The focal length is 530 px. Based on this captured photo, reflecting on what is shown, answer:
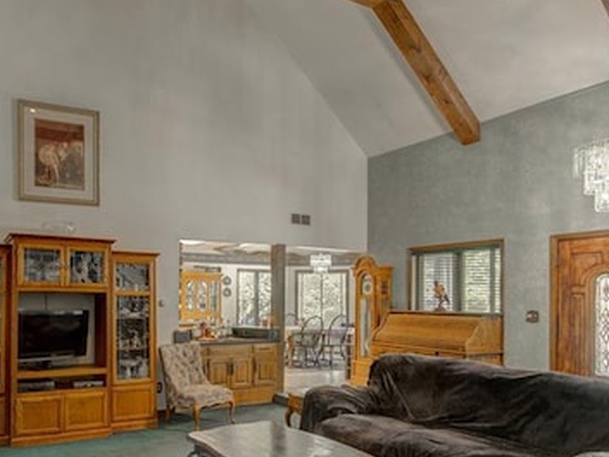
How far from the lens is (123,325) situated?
5.52 meters

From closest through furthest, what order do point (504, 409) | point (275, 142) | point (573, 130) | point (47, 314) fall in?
point (504, 409) → point (47, 314) → point (573, 130) → point (275, 142)

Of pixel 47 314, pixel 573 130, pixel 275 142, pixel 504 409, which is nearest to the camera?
pixel 504 409

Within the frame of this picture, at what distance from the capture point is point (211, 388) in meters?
5.60

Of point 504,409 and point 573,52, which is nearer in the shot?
point 504,409

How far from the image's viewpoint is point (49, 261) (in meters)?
4.93

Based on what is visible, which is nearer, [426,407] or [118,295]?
[426,407]

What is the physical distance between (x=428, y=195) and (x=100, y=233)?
4.25 m

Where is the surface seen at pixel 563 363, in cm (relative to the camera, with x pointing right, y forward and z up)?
(264, 591, -142)

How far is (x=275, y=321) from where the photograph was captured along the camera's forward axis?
23.7ft

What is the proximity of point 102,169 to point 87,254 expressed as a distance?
1.12 metres

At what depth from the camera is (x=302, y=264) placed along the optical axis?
12.2 metres

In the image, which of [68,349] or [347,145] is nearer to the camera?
[68,349]

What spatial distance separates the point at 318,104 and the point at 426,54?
1.86 metres

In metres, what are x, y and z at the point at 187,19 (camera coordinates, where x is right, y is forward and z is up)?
(-1.48, 6.63, 2.55)

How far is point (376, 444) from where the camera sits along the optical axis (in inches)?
149

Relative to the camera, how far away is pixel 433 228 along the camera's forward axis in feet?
24.0

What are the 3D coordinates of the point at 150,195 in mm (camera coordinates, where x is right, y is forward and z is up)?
(-1826, 6117, 387)

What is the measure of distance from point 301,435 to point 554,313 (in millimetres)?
3602

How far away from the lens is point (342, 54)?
23.3ft

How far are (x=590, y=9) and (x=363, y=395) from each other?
155 inches

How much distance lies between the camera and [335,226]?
7819mm

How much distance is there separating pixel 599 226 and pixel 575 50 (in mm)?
1699
